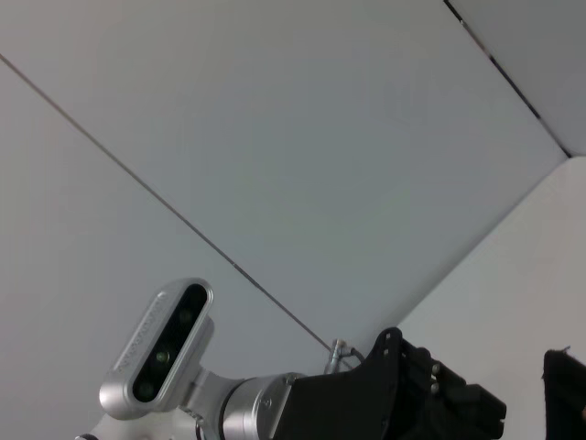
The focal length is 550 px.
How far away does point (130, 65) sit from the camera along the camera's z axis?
0.60 metres

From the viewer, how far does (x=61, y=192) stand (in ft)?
2.02

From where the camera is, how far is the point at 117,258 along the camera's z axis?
25.28 inches

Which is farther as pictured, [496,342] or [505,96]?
[505,96]

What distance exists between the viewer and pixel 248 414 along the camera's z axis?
10.34 inches

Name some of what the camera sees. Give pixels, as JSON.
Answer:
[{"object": "bag", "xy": [565, 386]}]

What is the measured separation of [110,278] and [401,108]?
40.1 centimetres

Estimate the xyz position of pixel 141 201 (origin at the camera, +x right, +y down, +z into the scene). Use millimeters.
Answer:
(-180, -23, 634)

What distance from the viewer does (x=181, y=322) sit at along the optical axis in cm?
27.3

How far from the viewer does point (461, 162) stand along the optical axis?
0.71 meters

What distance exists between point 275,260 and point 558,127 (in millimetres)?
397

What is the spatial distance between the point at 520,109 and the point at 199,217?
429 millimetres

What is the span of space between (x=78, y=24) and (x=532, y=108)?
550 mm

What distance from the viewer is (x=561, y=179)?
2.361 ft

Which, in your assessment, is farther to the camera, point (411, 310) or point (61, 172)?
point (411, 310)

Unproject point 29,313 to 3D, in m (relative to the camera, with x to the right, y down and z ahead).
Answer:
(-0.305, 0.105, 0.635)

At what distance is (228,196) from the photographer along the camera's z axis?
0.65 m

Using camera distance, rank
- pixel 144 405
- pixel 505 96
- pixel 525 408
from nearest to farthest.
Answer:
pixel 144 405 < pixel 525 408 < pixel 505 96
